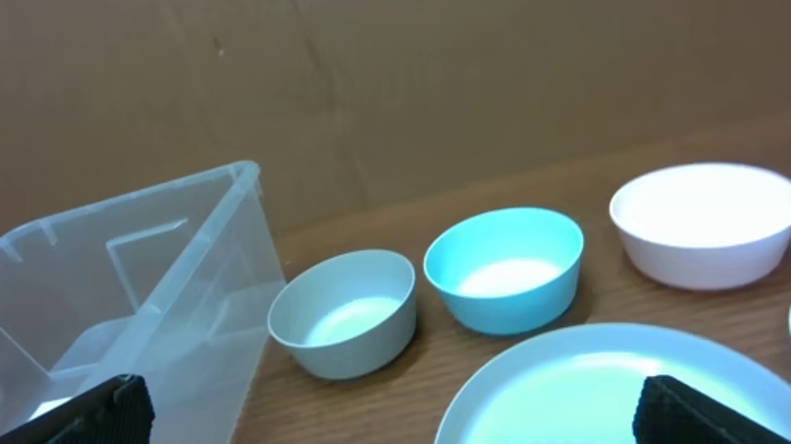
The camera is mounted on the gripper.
You're trying to reach the grey plate at column 557, row 425. Move left or right? Answer: right
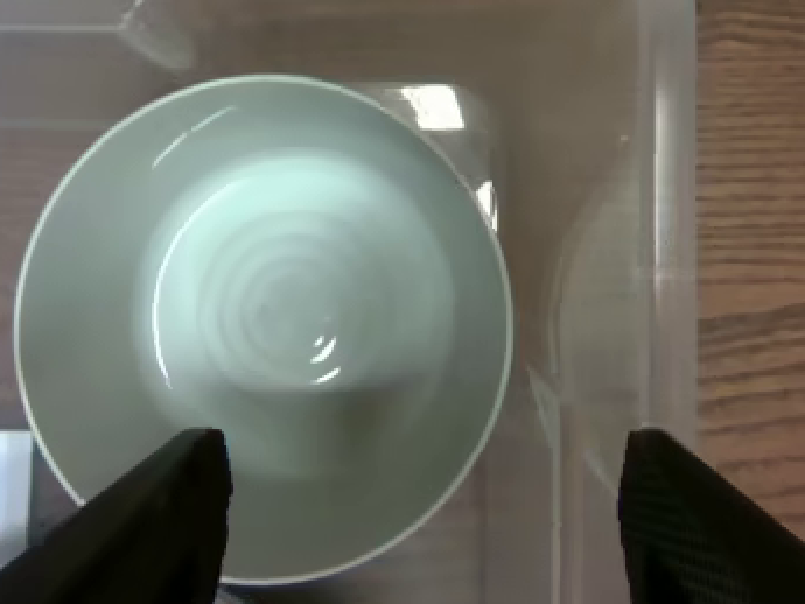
You're trying to reach the pale green bowl at column 264, row 306. Move left or right? Answer: left
